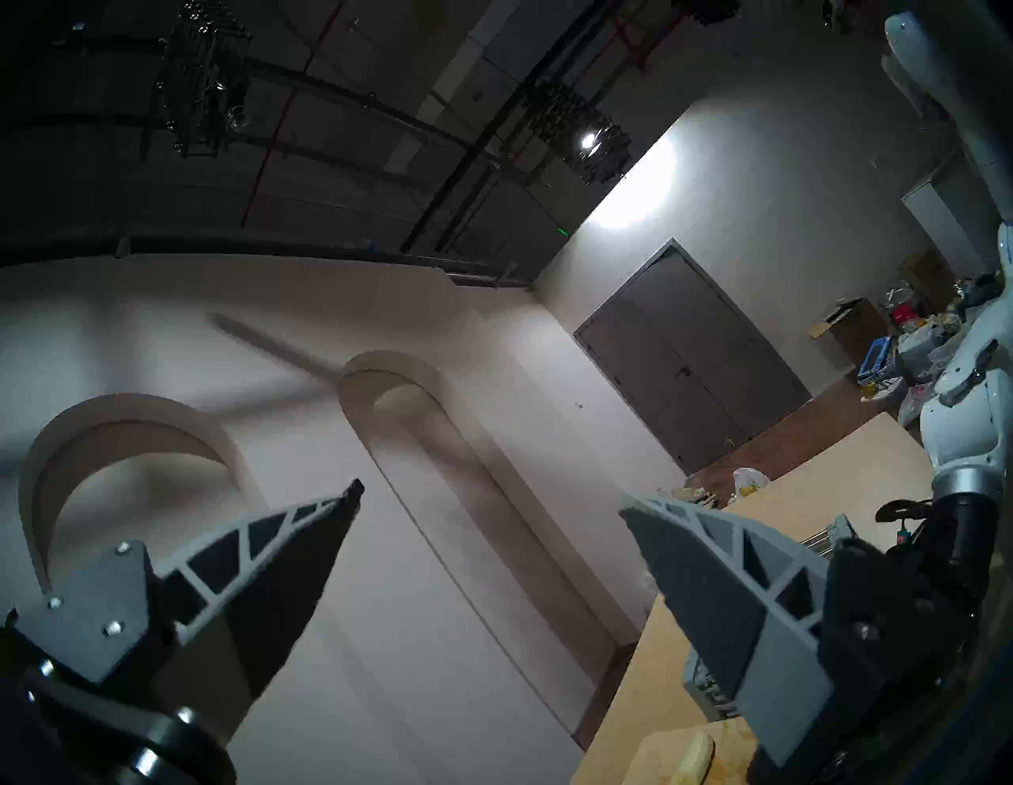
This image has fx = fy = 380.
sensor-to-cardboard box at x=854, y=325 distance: 261.0 cm
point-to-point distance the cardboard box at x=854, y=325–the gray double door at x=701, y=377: 159.6 cm
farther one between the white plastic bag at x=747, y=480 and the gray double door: the gray double door
